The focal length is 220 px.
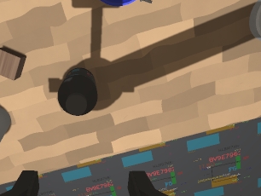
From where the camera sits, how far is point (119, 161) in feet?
4.098

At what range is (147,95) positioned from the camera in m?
0.478

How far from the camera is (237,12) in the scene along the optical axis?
0.470 m

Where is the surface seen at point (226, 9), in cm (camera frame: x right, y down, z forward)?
(16.3, -15.3, 46.5)

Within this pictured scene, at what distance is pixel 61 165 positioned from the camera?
0.482 m

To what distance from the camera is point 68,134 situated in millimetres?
466

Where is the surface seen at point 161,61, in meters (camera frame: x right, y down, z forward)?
(0.055, -0.068, 0.466)

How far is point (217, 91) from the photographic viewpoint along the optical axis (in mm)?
505

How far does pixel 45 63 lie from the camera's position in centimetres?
41.9

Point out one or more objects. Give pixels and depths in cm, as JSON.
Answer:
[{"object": "block", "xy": [8, 63], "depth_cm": 36.4}, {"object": "bottle", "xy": [77, 88], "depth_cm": 31.4}, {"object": "bolt", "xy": [145, 0], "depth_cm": 42.6}]

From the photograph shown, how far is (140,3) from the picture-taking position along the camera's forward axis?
43.1 centimetres
